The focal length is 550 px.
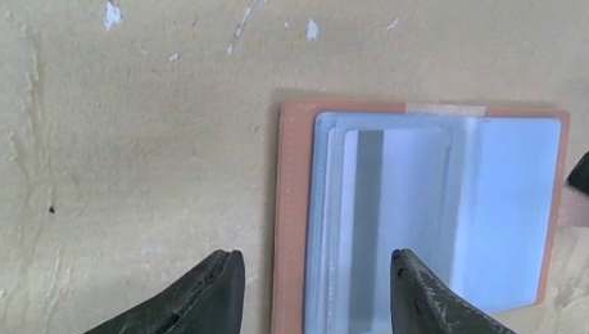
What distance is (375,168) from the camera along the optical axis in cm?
21.9

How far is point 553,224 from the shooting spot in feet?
0.912

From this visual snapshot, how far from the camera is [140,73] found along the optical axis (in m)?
0.186

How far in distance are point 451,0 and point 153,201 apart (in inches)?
5.85

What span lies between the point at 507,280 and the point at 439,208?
6.3 cm

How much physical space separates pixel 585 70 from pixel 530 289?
0.391 feet

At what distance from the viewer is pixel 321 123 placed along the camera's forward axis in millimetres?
208

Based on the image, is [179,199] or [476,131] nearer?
[179,199]

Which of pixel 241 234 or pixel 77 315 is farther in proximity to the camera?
pixel 241 234

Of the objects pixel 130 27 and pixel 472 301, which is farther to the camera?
pixel 472 301

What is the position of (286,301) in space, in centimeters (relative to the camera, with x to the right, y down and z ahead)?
(-0.3, 5.3, 21.9)

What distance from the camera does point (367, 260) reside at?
225 mm

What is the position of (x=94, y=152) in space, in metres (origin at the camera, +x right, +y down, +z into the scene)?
(-0.064, -0.005, 0.184)

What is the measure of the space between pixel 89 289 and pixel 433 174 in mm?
139

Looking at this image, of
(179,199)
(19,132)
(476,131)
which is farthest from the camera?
(476,131)

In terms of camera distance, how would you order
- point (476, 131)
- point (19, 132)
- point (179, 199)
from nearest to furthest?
point (19, 132) → point (179, 199) → point (476, 131)

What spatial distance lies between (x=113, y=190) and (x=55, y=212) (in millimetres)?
18

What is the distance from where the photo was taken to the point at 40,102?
0.175 metres

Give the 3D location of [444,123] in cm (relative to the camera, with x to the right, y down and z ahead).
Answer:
(6.4, -1.8, 23.2)

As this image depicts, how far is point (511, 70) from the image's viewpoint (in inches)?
10.07

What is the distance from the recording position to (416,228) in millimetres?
233

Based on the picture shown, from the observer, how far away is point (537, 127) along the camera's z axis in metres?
0.255
